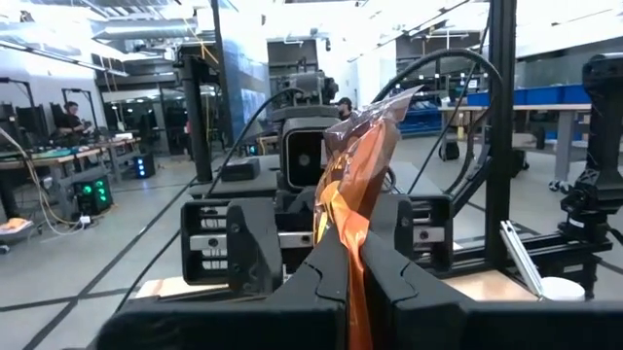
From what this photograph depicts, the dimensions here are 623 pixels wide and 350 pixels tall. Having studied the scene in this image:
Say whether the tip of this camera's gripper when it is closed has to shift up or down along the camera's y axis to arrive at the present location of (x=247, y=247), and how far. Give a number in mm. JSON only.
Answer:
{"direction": "down", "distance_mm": 21}

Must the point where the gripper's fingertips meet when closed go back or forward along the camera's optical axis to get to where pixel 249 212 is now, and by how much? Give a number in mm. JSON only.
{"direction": "forward", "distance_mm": 75}

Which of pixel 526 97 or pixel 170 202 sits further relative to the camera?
pixel 170 202

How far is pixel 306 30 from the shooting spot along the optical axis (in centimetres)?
534.7

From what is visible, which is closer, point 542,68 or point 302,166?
point 302,166

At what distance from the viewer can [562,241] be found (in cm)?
69.7

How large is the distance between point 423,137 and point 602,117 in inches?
203.17

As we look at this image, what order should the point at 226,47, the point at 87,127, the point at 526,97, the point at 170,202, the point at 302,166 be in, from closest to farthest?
1. the point at 302,166
2. the point at 226,47
3. the point at 526,97
4. the point at 170,202
5. the point at 87,127

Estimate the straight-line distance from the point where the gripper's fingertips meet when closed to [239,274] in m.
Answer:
0.103

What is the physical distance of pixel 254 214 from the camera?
185 millimetres

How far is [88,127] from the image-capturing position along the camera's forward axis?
5.011 m

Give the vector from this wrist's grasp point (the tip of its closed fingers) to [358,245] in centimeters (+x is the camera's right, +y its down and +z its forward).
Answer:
(0.2, -0.1, -2.3)

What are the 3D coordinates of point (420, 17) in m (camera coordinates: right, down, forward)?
(1.876, -2.861, 5.546)

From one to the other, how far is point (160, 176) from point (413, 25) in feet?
17.515

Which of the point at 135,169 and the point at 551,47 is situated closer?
the point at 551,47

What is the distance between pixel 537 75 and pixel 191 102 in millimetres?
5348

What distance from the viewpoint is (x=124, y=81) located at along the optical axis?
5.458m

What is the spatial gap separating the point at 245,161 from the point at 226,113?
0.211m

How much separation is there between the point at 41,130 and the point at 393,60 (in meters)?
5.471

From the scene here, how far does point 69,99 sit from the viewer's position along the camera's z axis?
504.9 centimetres

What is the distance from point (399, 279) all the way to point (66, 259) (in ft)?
12.198

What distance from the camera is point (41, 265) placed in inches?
109.78

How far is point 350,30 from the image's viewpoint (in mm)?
5475

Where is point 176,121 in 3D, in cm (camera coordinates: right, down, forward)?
(-252.7, -105.4, 577.5)

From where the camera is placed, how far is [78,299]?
87.81 inches

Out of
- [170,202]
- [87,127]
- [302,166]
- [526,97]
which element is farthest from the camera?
[87,127]

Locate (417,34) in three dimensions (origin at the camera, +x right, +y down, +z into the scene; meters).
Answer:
(1.834, -2.565, 5.585)
